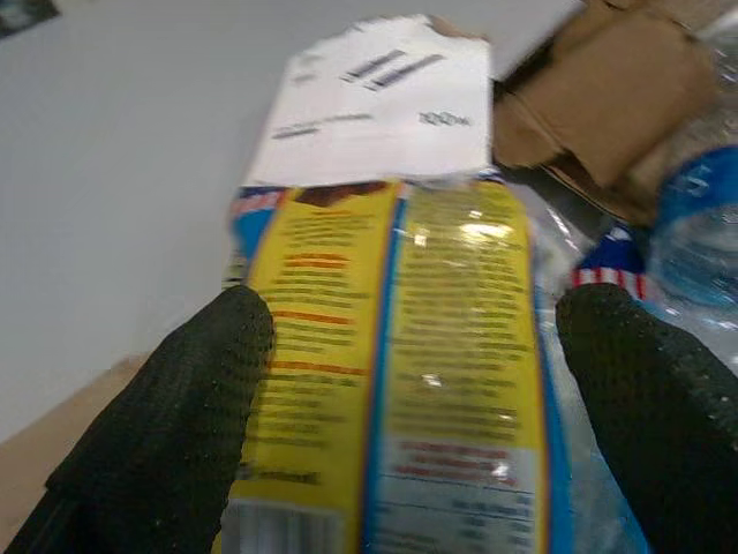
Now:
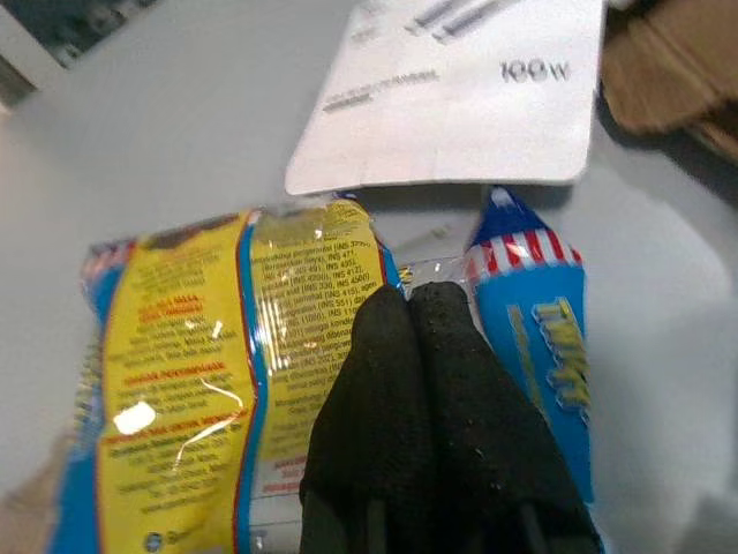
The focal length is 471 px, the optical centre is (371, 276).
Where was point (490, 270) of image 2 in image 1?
moved
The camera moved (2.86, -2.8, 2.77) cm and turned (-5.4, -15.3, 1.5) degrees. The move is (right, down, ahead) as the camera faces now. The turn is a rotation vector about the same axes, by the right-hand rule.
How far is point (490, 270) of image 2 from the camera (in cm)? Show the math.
In image 1: it moved, so can't triangulate
Depth ≈ 11.7 cm
